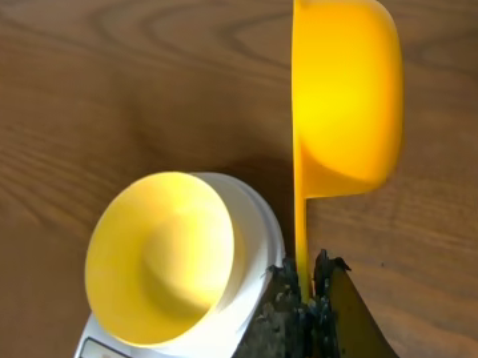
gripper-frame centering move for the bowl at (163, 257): Left by 11 cm / down by 15 cm.
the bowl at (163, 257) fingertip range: 28 cm.
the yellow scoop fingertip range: 5 cm.
